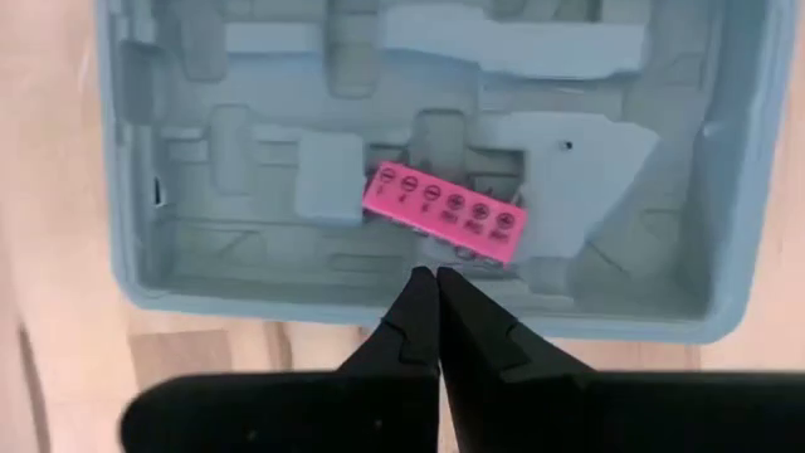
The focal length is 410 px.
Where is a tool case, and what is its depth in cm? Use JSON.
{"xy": [428, 176], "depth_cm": 12.9}
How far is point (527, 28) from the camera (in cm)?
12.4
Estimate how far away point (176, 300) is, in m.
0.134
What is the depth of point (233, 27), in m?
0.132
